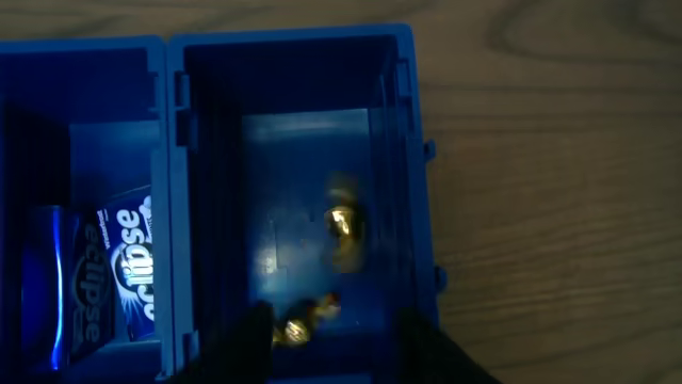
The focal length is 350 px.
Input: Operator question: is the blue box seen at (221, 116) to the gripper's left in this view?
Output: Yes.
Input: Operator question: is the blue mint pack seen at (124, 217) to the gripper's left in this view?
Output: Yes.
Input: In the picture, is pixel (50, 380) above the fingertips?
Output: No.
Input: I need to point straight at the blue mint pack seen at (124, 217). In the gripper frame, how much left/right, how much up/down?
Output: Left 12.0 cm, then down 2.7 cm.
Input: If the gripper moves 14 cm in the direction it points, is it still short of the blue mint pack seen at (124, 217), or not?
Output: No.
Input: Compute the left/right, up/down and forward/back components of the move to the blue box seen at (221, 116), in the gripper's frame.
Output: Left 6.3 cm, then up 2.4 cm, then forward 10.3 cm.
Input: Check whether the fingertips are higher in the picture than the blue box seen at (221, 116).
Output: No.
